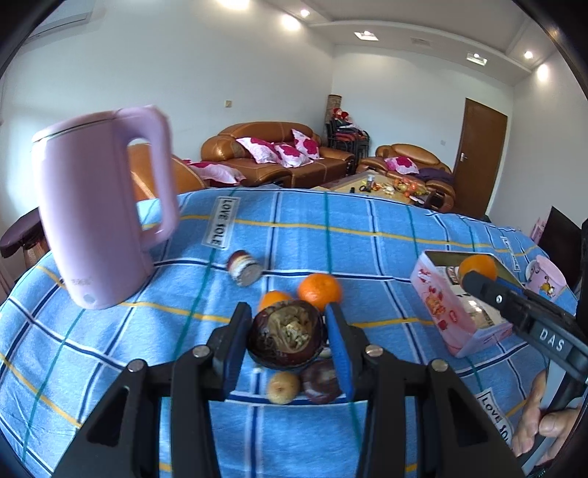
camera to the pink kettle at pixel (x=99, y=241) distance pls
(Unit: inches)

around 6.8 inches

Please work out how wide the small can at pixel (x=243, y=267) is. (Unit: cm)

around 4.1 centimetres

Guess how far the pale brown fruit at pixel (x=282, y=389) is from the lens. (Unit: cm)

around 14.2 centimetres

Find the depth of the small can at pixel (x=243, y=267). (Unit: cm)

around 24.3 centimetres

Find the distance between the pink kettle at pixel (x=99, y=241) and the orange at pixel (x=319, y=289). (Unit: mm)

around 237 millimetres

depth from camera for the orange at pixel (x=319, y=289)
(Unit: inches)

around 8.7 inches

